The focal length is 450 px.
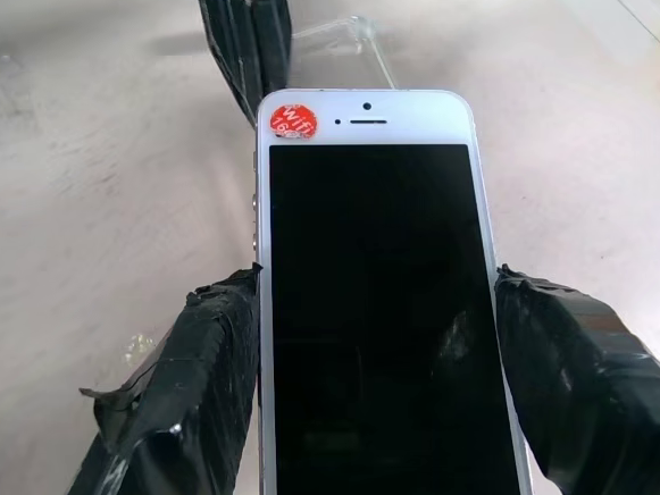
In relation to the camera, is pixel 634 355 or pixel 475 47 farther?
pixel 475 47

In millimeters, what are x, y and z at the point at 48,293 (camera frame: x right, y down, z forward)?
(-104, 17, 164)

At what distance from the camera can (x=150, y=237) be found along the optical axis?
177mm

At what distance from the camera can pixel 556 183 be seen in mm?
203

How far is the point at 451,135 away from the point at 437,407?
0.229ft

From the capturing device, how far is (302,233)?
10.6cm

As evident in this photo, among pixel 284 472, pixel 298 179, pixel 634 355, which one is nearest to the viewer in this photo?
pixel 634 355

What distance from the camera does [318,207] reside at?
0.359 ft

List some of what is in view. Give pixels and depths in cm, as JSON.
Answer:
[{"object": "smartphone", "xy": [370, 325], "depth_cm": 9.7}, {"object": "case", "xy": [344, 35], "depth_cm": 23.1}]

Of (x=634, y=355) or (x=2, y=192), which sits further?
(x=2, y=192)

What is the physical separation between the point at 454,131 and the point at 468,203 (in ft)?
0.074

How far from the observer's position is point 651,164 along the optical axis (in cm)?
21.2

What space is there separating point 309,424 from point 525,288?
50 millimetres

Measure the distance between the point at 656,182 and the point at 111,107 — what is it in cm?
25.3

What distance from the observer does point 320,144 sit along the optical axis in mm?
117

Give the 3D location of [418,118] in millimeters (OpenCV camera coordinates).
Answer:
(24, -35, 121)

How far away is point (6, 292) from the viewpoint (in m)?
0.163

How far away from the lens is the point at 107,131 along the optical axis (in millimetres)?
196
